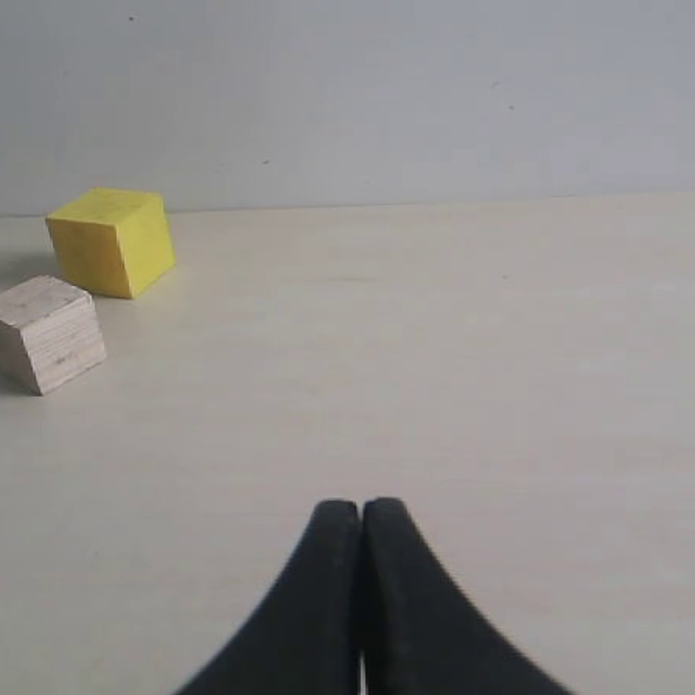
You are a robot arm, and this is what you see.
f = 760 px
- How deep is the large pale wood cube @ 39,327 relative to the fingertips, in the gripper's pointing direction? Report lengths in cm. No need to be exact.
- 33 cm
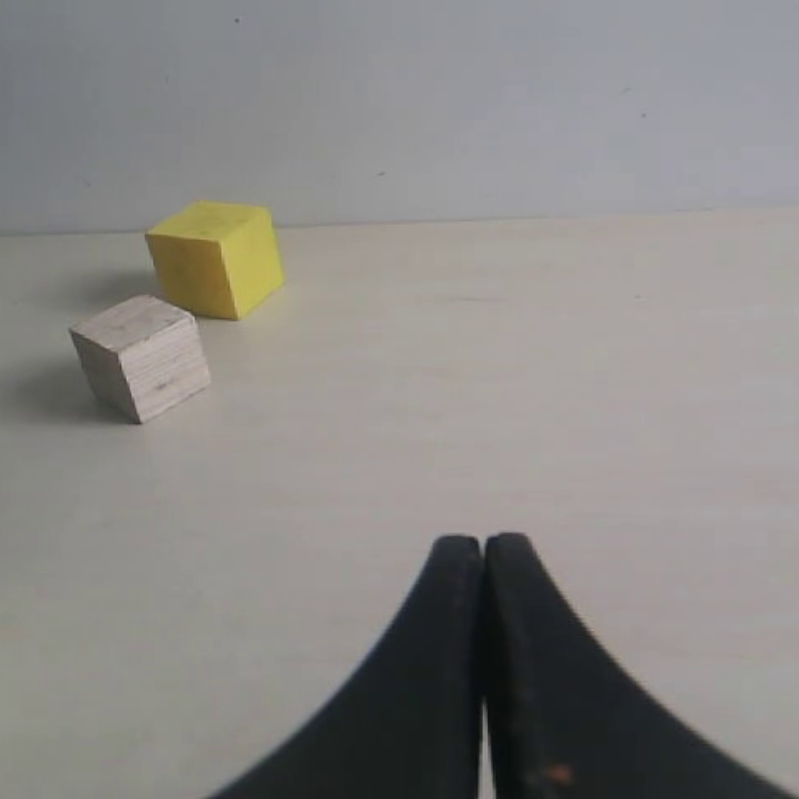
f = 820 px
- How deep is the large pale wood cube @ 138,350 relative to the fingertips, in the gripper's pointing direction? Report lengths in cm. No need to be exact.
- 33 cm
